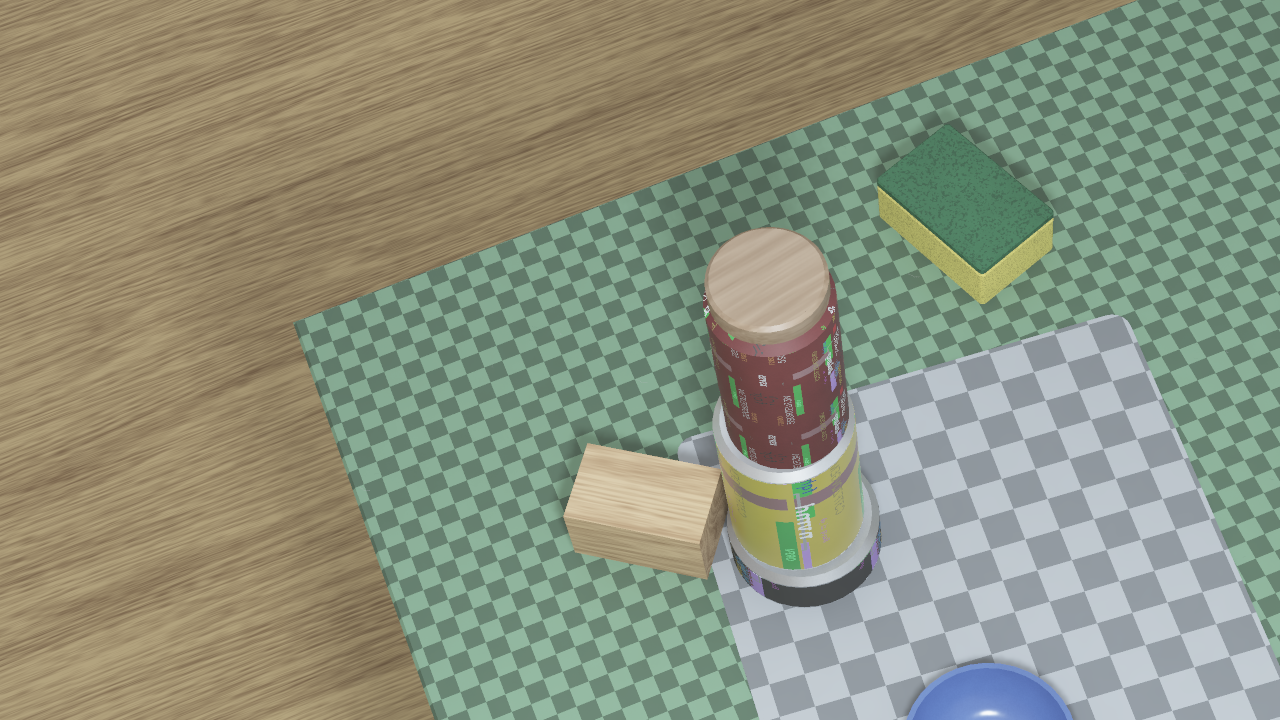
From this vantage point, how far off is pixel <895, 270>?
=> Roughly 1.50 m.
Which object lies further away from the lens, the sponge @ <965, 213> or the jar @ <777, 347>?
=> The sponge.
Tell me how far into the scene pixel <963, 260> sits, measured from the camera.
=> Roughly 1.46 m.
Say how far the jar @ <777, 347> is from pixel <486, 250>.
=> Roughly 0.41 m.
